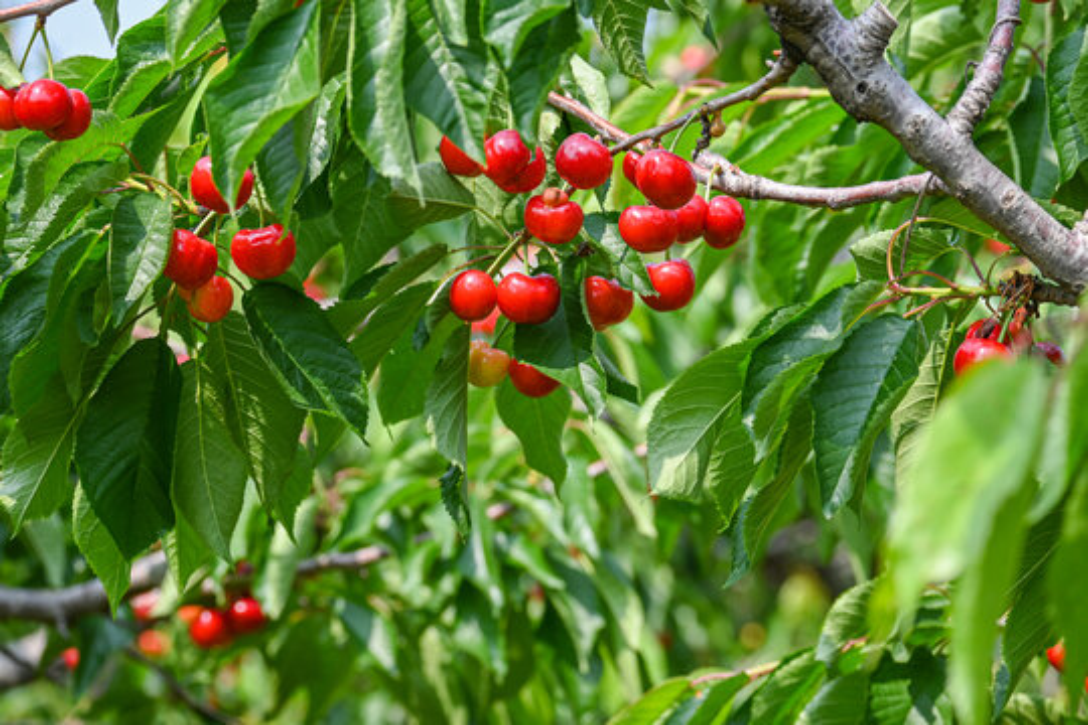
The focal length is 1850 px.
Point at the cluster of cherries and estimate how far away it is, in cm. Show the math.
Pixel: (565, 226)
Edge pixels: (452, 303), (730, 198)
Size in pixels = sqrt((730 - 452)^2 + (303 - 198)^2) = 297 px
Actual size ≈ 10.4 cm
Distance from the camera = focal length * actual size / size in pixels = 1850 * 10.4 / 297 = 64.8 cm
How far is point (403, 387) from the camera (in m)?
0.746
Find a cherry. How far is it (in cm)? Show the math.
Pixel: (262, 250)
Edge pixels: (230, 254), (293, 248)
Size in pixels = sqrt((293 - 230)^2 + (254 - 248)^2) = 63 px
Actual size ≈ 2.2 cm
Distance from the camera = focal length * actual size / size in pixels = 1850 * 2.2 / 63 = 64.6 cm
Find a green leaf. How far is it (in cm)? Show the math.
Pixel: (131, 446)
Edge pixels: (123, 554), (142, 341)
Size in pixels = sqrt((142 - 123)^2 + (554 - 341)^2) = 214 px
Actual size ≈ 7.7 cm
Distance from the camera = focal length * actual size / size in pixels = 1850 * 7.7 / 214 = 66.6 cm
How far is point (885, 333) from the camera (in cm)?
62.9
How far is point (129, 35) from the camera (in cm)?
67.4
